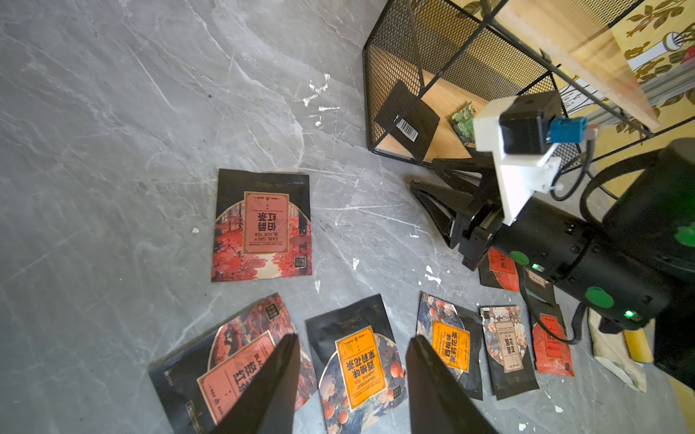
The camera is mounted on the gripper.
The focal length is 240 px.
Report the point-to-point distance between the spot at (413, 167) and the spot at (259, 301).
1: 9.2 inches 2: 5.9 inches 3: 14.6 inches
1: 9.2 inches
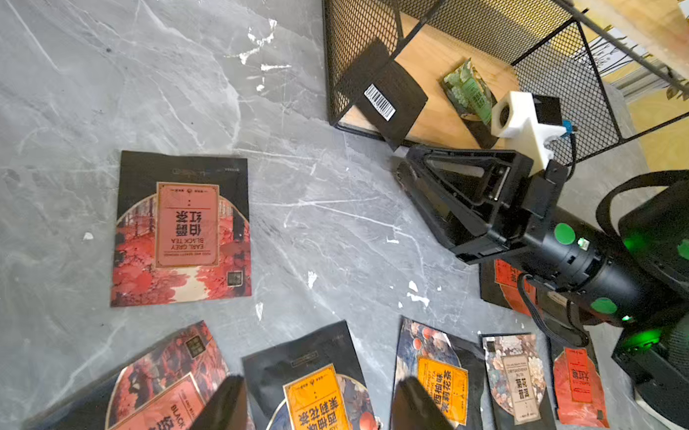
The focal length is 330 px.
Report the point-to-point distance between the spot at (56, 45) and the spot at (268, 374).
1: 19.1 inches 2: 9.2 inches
2: 9.2 inches
